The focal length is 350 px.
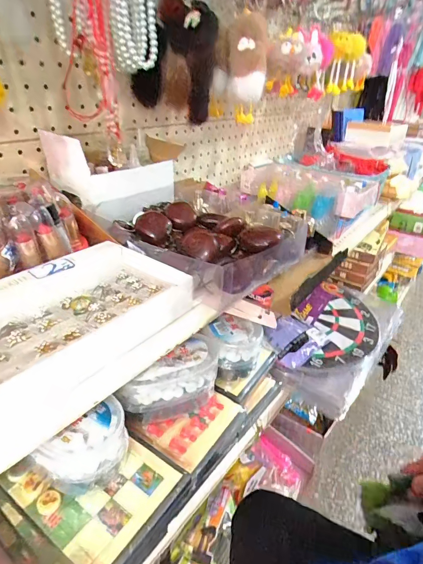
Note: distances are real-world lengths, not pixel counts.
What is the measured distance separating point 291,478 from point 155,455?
26.34 inches

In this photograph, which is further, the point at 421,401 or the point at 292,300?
the point at 421,401

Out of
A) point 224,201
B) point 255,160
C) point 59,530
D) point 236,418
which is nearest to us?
point 59,530

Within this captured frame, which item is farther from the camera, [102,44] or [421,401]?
[421,401]

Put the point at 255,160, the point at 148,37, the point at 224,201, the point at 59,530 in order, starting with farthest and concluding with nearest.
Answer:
the point at 255,160
the point at 224,201
the point at 148,37
the point at 59,530

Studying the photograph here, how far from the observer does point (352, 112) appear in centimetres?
104.6

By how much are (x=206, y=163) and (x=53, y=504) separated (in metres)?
0.659

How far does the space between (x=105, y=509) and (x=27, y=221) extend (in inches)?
12.72

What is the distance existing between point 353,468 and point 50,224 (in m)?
1.214

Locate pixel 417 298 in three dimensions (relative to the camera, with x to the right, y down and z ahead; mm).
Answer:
(1172, 94, 1993)

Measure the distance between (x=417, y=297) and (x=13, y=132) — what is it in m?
2.125

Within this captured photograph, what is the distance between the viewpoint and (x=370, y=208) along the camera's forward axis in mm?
859

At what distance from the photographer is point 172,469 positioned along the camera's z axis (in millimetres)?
435

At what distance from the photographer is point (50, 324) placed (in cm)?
28.3

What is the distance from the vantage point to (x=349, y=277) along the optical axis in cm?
95.6

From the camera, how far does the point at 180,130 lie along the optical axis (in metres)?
0.676

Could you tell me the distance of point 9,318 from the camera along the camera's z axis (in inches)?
11.44

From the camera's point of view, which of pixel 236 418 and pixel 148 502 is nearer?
pixel 148 502

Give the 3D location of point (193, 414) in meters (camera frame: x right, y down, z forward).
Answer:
(-0.026, 0.198, 0.522)

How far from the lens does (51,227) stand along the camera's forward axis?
35.9 cm

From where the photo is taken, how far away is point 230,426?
53.5 centimetres

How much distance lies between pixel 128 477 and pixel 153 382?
0.115m

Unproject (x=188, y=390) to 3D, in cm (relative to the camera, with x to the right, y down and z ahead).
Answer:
(-3.3, 15.5, 50.0)
